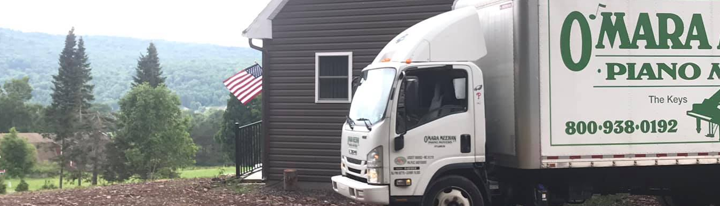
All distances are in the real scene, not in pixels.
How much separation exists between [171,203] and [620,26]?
7.55 m

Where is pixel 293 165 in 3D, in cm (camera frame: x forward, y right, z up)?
(1590, -126, -118)

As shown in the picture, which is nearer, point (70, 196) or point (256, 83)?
point (70, 196)

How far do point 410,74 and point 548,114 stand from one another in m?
1.57

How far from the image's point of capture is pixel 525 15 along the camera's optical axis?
9.23 m

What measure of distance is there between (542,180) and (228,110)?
68390 mm

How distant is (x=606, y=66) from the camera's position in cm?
944

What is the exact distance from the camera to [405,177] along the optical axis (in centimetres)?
923

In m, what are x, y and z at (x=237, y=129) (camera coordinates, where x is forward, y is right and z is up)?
(16.96, -2.48, -0.54)

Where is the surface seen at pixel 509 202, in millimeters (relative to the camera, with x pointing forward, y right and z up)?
(9961, 1766, -1179)

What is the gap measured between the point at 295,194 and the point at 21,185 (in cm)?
5287

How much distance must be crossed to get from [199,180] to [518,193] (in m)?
9.28

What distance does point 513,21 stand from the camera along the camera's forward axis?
9.37 metres

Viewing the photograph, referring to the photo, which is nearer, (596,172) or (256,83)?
(596,172)

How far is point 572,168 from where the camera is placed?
9729mm

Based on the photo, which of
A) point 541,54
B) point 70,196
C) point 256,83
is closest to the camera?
point 541,54

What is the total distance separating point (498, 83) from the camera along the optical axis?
9.68m

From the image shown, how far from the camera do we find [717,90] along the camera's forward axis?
967 centimetres

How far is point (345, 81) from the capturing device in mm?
15591

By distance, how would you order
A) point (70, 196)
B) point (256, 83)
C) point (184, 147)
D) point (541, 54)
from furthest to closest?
point (184, 147) > point (256, 83) > point (70, 196) > point (541, 54)

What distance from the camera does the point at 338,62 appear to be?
51.4ft

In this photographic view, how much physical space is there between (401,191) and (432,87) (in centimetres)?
121

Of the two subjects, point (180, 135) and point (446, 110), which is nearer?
point (446, 110)
